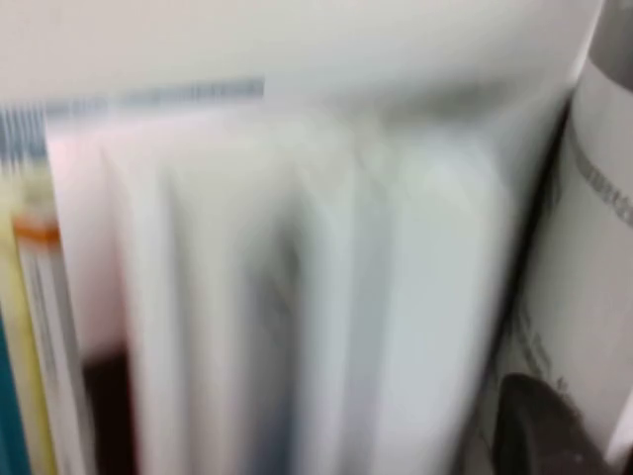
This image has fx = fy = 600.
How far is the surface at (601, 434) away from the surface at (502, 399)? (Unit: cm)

1.9 centimetres

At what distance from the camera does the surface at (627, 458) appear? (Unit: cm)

9.0 centimetres

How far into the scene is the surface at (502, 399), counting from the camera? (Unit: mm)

110 millimetres

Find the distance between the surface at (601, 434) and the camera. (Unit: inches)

3.7 inches

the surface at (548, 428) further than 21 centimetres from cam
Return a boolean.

False

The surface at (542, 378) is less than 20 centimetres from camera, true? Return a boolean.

True

